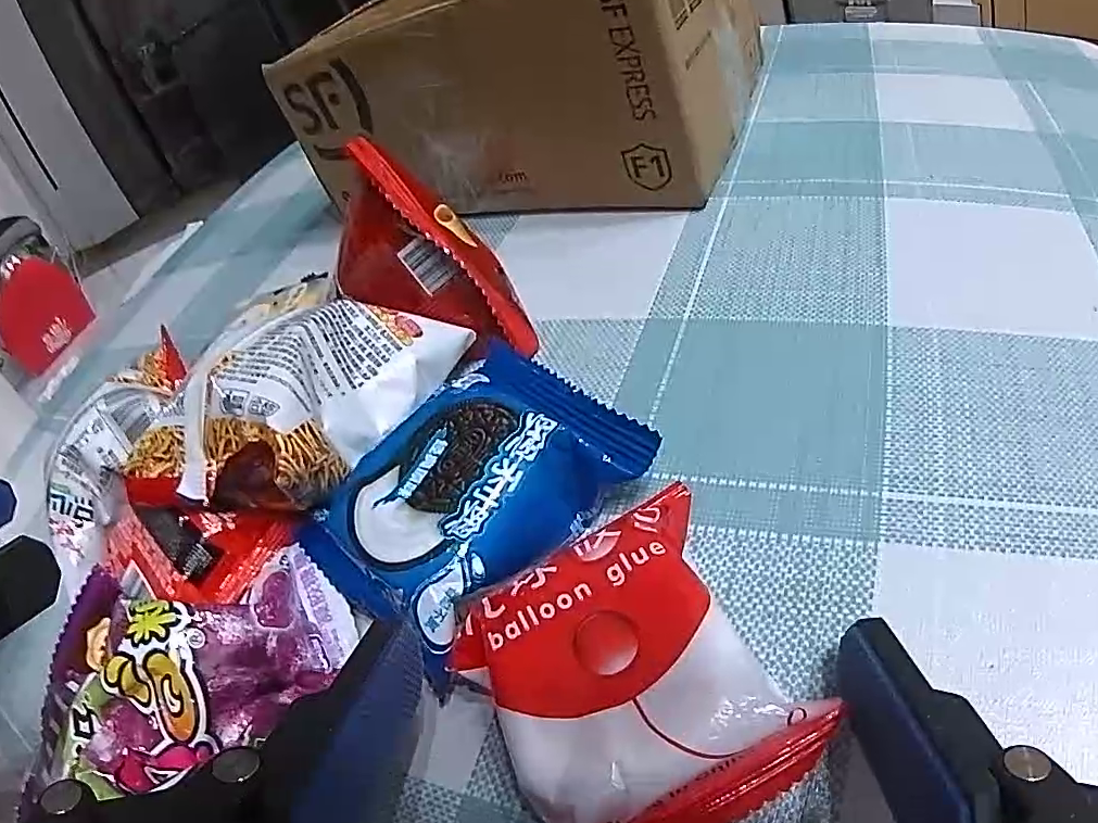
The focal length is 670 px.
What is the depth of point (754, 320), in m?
0.214
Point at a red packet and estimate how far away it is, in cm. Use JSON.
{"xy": [411, 256], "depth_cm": 21.3}
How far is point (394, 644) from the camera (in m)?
0.104
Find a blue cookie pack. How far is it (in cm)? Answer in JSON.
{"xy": [495, 471], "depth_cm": 15.9}
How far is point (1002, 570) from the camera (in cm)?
13.9
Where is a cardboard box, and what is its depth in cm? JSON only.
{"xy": [573, 70], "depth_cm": 22.6}
